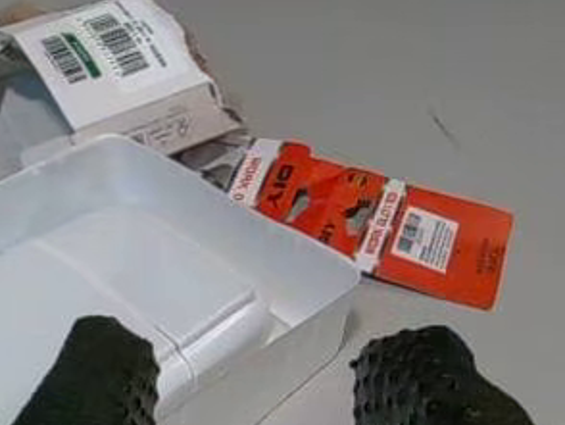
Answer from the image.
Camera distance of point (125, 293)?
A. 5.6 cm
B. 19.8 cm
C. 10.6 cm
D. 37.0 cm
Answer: B. 19.8 cm
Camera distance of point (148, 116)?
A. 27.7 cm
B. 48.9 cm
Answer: A. 27.7 cm
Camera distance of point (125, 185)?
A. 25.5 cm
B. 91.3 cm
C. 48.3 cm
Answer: A. 25.5 cm
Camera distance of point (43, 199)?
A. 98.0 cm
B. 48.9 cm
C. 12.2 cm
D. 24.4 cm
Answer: D. 24.4 cm
